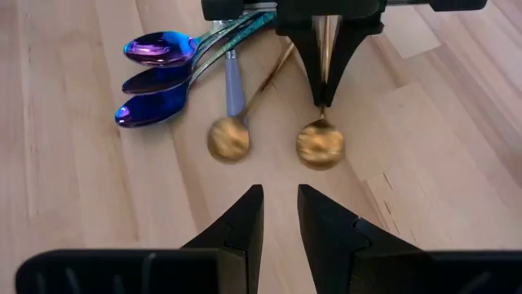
what sideways move puts the gripper in line with the gold spoon @ (229, 144)? 3.6 cm left
Suppose you drive the end effector forward by 4.9 cm. Would you still come up short of the gold spoon @ (229, 144)? yep
